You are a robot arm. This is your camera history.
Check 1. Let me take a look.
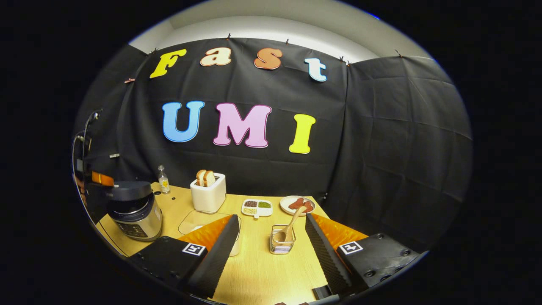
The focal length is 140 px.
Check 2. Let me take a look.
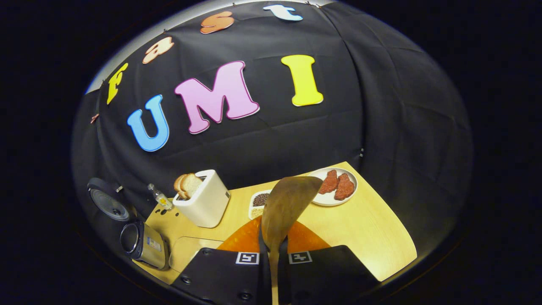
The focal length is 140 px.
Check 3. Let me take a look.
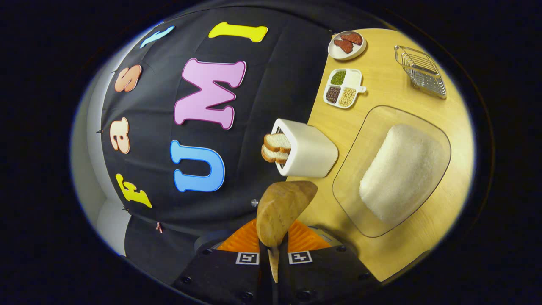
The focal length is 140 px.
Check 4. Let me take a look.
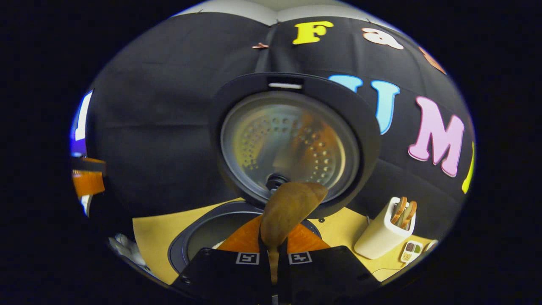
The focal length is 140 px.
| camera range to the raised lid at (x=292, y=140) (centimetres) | 16 |
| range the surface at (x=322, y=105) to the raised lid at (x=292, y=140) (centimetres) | 6 |
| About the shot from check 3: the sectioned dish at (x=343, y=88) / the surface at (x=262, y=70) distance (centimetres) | 38 |
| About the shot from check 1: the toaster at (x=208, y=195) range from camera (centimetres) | 54 |
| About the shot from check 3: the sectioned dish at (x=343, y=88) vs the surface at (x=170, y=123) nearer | sectioned dish at (x=343, y=88) |
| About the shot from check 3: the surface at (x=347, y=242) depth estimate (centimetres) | 26 |
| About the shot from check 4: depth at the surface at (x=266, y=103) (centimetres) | 14 |
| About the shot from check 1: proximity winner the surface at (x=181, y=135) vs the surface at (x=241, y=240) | surface at (x=241, y=240) |
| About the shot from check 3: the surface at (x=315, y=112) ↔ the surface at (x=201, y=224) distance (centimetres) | 101 |
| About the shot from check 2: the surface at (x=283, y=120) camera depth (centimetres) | 62 |
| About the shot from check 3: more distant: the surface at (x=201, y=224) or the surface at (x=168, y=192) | surface at (x=201, y=224) |
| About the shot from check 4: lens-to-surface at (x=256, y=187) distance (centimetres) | 24 |
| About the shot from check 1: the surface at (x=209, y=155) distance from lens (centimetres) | 84 |
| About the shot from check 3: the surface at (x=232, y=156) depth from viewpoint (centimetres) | 67 |
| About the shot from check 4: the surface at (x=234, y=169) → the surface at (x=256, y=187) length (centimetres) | 6 |
